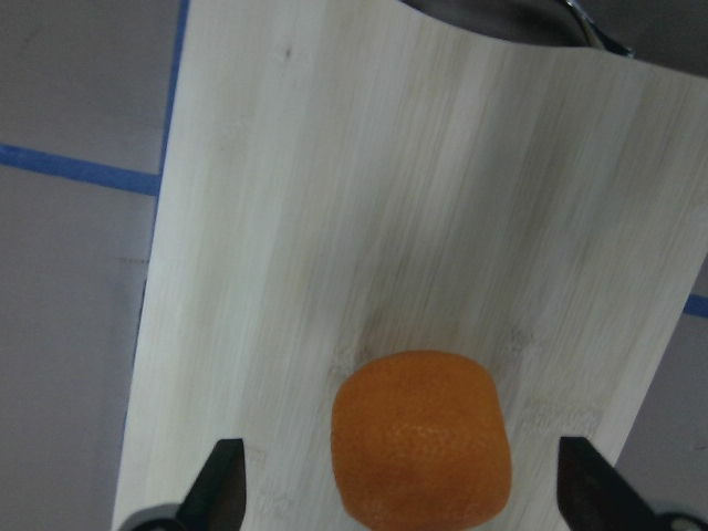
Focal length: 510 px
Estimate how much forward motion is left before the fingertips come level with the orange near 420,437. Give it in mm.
Estimated 21 millimetres.
